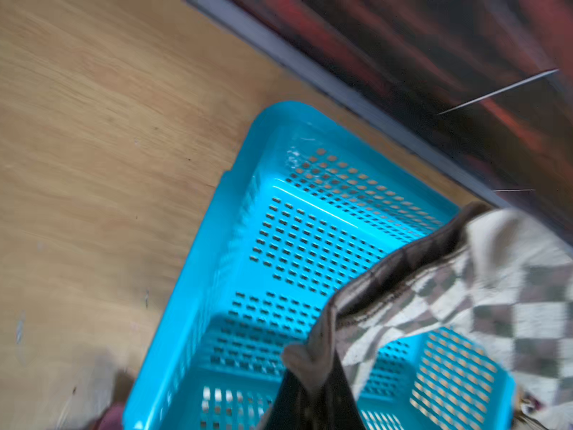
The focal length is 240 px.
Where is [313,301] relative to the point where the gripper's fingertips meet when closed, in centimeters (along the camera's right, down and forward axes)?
(2.5, 4.5, 18.6)

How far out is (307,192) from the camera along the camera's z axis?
0.874 feet

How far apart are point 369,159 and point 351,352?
135 mm

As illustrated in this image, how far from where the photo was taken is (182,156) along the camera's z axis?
0.244 meters

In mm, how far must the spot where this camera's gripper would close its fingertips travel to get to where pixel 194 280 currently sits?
87

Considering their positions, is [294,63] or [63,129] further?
[294,63]

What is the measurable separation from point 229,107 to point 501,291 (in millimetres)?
272

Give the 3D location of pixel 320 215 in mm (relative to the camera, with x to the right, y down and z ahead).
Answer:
(41, 1, 282)

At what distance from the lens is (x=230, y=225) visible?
6.41 inches

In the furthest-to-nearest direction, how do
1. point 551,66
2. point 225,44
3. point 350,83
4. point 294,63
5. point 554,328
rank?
1. point 350,83
2. point 294,63
3. point 225,44
4. point 551,66
5. point 554,328

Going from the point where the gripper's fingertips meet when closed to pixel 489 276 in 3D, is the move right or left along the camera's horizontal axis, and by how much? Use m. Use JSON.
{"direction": "right", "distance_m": 0.109}

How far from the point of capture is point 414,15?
19.4 centimetres

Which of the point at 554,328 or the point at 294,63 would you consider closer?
the point at 554,328

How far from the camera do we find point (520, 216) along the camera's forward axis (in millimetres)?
118

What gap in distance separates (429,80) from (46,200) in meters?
0.373

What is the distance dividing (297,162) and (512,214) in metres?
0.158

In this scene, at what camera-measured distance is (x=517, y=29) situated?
0.171 m

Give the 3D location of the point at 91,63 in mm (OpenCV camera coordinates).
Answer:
(-167, -122, 222)

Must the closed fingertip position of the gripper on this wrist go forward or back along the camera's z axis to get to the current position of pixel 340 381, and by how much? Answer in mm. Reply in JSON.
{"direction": "back", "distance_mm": 24}

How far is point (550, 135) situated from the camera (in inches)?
9.71

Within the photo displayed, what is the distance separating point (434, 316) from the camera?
135 millimetres

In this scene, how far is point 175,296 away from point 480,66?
30.8 cm

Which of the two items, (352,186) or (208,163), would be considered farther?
(208,163)

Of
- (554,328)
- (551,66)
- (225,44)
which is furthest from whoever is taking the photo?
(225,44)

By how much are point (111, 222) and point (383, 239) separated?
0.961 feet

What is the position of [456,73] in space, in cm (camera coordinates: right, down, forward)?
(17.0, -13.2, 22.7)

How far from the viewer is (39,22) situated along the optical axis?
0.212 metres
